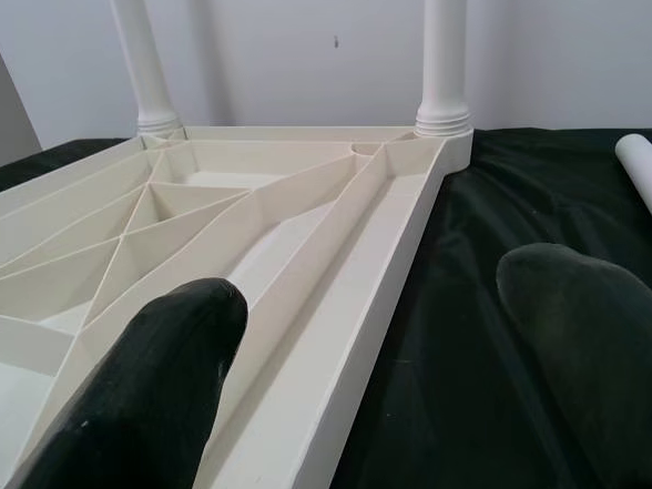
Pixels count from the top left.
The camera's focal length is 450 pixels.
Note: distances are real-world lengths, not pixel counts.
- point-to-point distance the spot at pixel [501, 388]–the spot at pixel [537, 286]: 0.143 meters
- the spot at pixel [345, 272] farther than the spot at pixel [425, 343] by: 0.062 meters
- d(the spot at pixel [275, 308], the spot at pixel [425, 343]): 0.083 meters
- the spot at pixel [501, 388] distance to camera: 0.209 meters
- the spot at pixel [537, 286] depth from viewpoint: 0.087 meters
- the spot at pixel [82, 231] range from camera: 0.369 meters
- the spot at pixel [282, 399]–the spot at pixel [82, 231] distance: 0.250 meters
